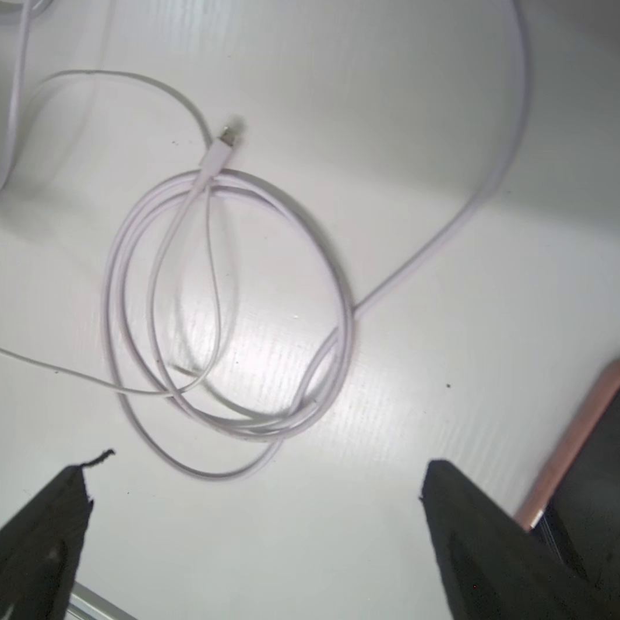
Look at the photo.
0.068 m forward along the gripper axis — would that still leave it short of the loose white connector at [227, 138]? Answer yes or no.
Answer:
yes
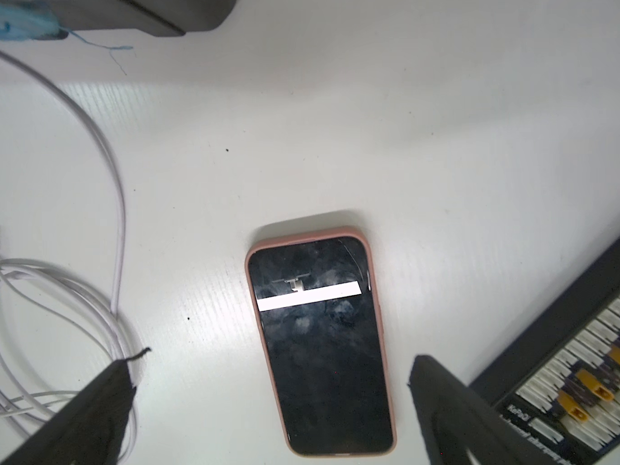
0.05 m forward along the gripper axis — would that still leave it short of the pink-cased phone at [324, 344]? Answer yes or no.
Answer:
yes
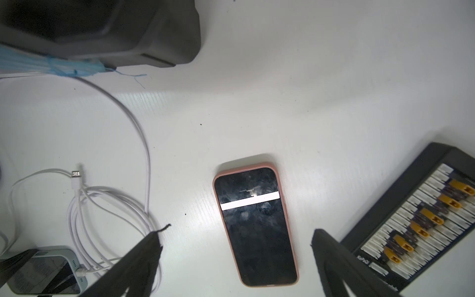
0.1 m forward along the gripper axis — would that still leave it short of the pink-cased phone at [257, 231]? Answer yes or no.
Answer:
no
